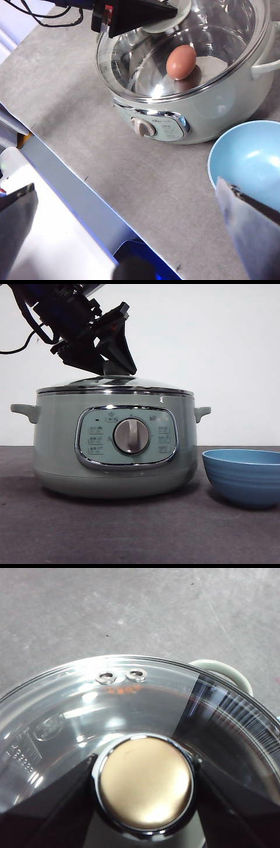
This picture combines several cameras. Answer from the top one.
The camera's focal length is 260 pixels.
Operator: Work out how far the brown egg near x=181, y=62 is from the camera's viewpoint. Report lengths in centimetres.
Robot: 40.0cm
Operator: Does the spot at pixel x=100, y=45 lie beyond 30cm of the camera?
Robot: yes
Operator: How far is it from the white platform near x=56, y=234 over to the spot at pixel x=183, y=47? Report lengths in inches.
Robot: 14.7in
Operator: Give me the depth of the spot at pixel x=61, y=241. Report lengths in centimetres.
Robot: 44.0cm
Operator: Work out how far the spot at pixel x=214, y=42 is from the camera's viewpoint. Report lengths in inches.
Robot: 17.6in
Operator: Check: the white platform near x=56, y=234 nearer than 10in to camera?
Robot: no
